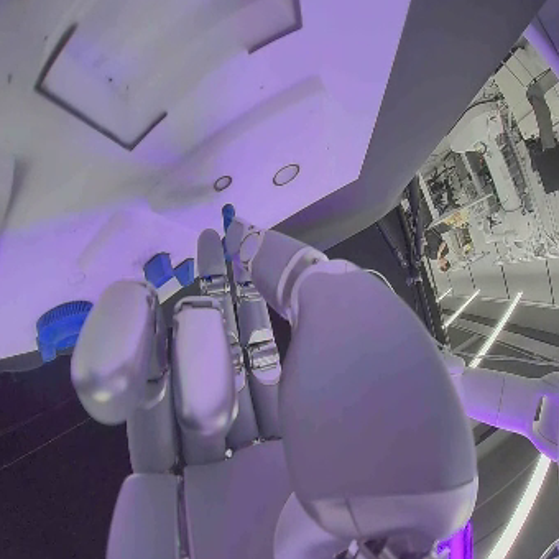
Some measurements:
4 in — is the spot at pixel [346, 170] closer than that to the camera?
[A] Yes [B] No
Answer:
B
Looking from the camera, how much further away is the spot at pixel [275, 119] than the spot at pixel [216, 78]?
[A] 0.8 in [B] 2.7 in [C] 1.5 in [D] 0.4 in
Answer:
C
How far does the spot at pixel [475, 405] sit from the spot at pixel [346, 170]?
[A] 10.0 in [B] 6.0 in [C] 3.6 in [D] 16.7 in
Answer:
D
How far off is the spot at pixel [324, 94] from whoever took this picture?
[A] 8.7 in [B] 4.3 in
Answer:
B
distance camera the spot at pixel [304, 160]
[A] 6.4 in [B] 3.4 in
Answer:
A
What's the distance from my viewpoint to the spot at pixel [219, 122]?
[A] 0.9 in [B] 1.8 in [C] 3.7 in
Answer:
C
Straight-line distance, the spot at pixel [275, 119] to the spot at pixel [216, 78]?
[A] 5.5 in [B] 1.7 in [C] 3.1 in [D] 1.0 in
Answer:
B
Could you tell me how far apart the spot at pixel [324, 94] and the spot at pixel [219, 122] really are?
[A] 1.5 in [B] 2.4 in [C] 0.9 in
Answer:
B
